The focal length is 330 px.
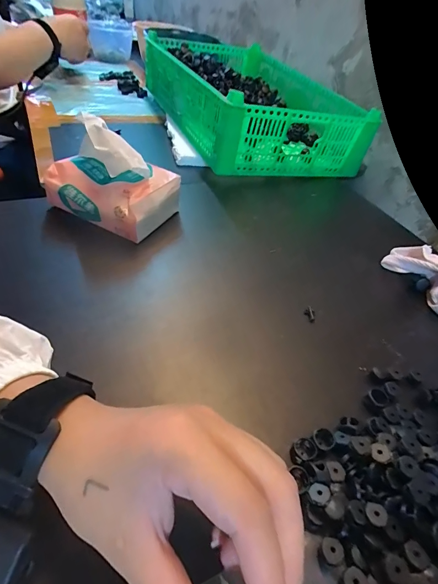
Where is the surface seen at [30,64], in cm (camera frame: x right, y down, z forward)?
(-38.3, -46.2, 67.4)

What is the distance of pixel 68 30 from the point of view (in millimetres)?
704

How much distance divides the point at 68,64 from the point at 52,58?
0.158 metres

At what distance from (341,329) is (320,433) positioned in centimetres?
12.2

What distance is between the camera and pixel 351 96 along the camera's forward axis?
0.668m

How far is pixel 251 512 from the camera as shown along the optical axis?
0.403 feet

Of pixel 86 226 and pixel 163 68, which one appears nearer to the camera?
pixel 86 226

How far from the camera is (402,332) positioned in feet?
1.145

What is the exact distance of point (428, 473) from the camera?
22.2cm

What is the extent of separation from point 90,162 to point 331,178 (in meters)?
0.422

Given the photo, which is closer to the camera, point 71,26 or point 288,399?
point 288,399

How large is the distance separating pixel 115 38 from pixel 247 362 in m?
1.223

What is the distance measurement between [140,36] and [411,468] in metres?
1.225

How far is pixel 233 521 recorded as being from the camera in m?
0.122

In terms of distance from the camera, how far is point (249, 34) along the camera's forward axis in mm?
918

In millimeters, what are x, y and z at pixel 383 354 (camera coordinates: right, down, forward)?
(158, 60, 319)

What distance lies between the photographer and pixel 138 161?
14.44 inches

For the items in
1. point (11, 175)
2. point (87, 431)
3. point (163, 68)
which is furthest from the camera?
point (11, 175)

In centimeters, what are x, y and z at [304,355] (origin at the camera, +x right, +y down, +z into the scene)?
(8.0, 6.0, 31.0)

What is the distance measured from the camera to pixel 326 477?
218mm

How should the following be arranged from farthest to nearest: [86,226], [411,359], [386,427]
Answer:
[86,226] > [411,359] > [386,427]

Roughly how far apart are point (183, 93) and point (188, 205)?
23.5 centimetres

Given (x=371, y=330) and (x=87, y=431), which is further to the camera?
(x=371, y=330)
